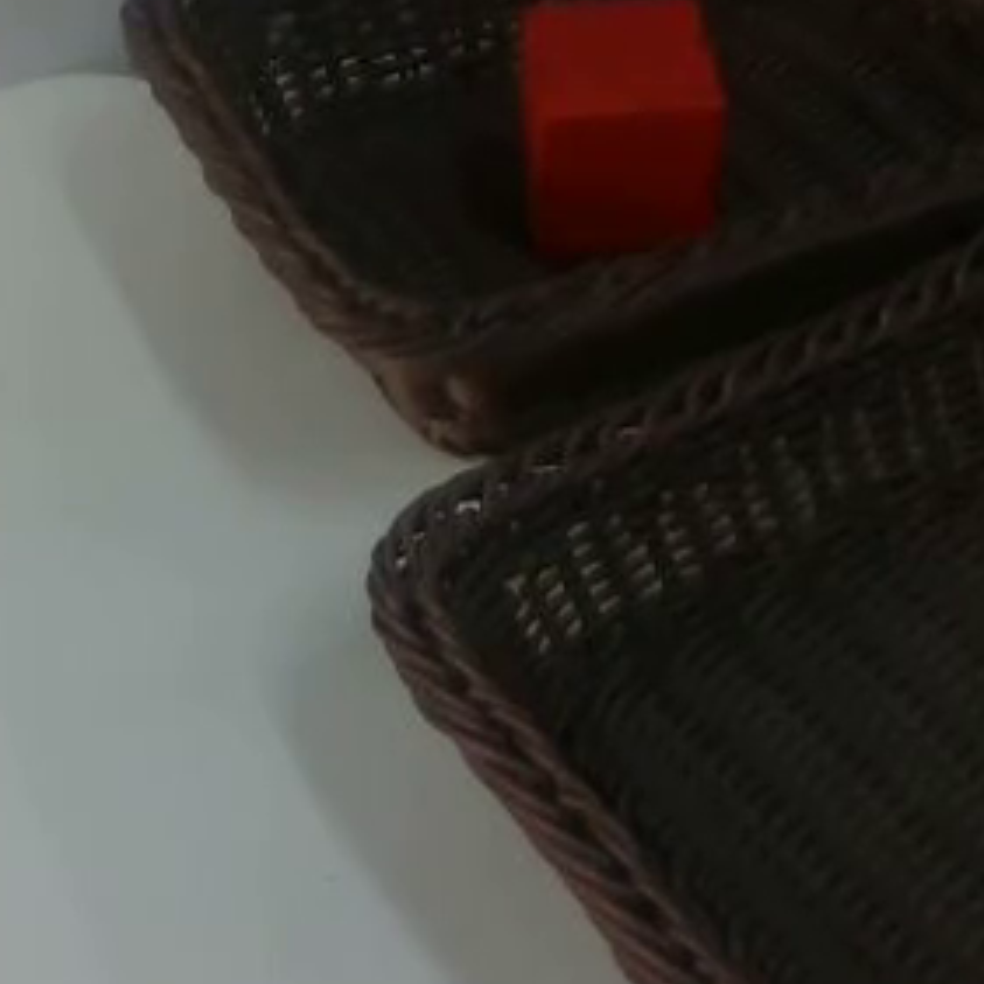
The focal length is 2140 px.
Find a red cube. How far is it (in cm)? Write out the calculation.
Position in the image: (621, 71)
Opposite edges: (527, 131), (723, 123)
Span in the image = √((723 - 527)² + (131 - 123)²) = 196 px
Actual span ≈ 5.2 cm
Distance = focal length × actual span / span in the image = 2140 × 5.2 / 196 = 56.8 cm
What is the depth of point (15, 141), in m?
0.68
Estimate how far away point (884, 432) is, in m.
0.53
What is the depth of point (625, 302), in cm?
51.7
